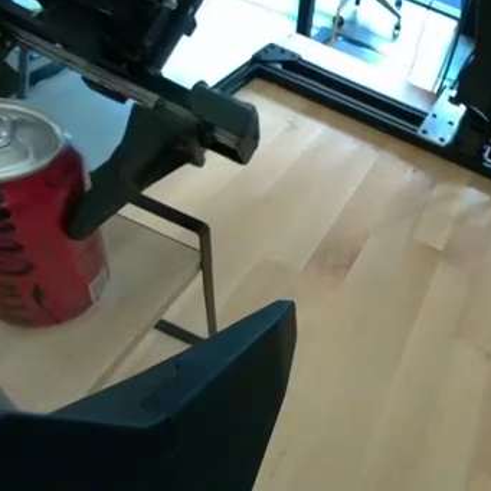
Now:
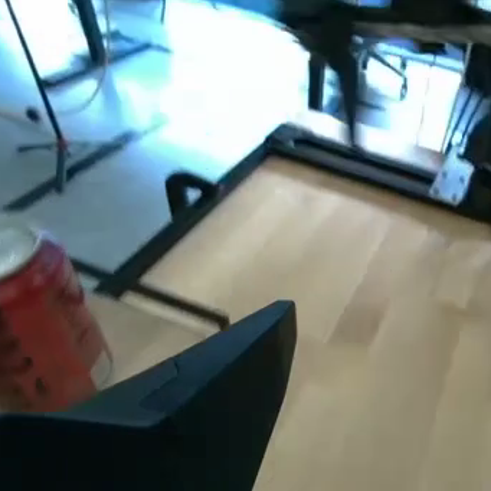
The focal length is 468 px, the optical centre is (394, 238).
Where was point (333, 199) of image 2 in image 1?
[318, 129]
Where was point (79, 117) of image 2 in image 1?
hidden
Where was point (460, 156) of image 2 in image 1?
[451, 98]
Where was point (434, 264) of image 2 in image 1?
[415, 204]
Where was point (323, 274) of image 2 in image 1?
[303, 202]
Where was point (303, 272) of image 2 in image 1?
[283, 199]
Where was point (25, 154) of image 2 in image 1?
out of view
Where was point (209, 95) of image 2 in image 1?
hidden
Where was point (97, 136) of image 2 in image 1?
hidden
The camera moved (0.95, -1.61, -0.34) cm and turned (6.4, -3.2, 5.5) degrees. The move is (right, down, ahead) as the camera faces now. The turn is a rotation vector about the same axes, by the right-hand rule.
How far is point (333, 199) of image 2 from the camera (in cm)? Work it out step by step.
Same point in image 1: (318, 129)
Lens distortion: small
With the camera's turn undone = (318, 129) rotated by (-6.4, 3.2, -5.5) degrees = (338, 190)
Disparity in y = 190 - 199 = -9 px, too small to triangulate
Depth ≈ 73.7 cm
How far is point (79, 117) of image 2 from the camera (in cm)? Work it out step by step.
Same point in image 1: hidden, so can't triangulate
Depth ≈ 227.7 cm
